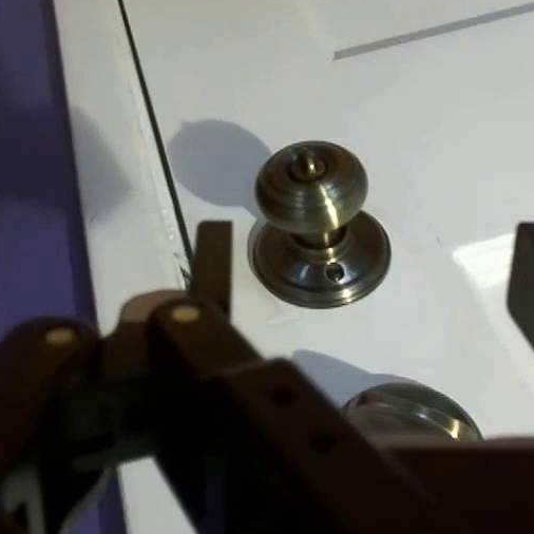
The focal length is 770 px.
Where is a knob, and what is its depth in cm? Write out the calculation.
Location: (320, 242)
Opposite edges: (320, 141), (320, 307)
Span in the image = 307 − 141 = 166 px
True span ≈ 7.9 cm
Distance from the camera = focal length × true span ÷ span in the image = 770 × 7.9 ÷ 166 = 36.6 cm
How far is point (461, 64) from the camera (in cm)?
49.5
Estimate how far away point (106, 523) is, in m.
0.308
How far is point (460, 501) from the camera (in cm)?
8.6
